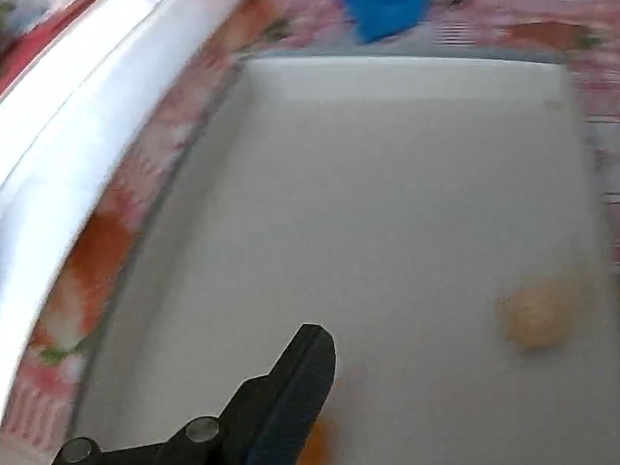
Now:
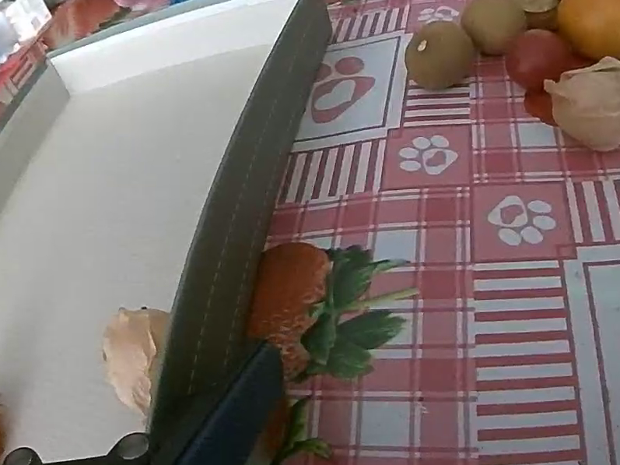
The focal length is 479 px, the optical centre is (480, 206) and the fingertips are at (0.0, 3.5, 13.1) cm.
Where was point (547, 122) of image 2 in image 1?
out of view
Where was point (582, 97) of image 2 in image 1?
out of view
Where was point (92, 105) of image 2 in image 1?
[300, 116]
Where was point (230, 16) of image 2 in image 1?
[477, 72]
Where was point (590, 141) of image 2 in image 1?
out of view
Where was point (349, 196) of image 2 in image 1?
out of view
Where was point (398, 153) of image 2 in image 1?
out of view
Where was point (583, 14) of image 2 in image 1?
out of view
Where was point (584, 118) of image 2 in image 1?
out of view
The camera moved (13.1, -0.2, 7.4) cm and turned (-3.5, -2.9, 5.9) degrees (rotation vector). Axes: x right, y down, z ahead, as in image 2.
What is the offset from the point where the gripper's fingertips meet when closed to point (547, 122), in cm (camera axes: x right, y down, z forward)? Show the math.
Match in image 1: out of view, so can't triangulate
Depth ~ 16.8 cm
Right of the camera = (x - centre x) * depth / focal length = (547 - 480) * 16.8 / 479 = 2.3 cm
Down from the camera = (y - centre y) * depth / focal length = (122 - 206) * 16.8 / 479 = -2.9 cm
From the fingertips = (right, down, depth) - fingertips = (2.3, -2.9, 16.8) - (0.0, 3.5, 13.1) = (2.3, -6.4, 3.7) cm
Would the fingertips close on that exact spot? no
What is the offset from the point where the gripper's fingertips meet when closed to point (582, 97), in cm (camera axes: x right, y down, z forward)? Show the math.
Match in image 1: out of view, so can't triangulate
Depth ~ 14.3 cm
Right of the camera ~ 3.2 cm
Down from the camera ~ -3.4 cm
From the fingertips = (right, down, depth) - fingertips = (3.2, -3.4, 14.3) - (0.0, 3.5, 13.1) = (3.2, -6.9, 1.2) cm
Would the fingertips close on that exact spot? no
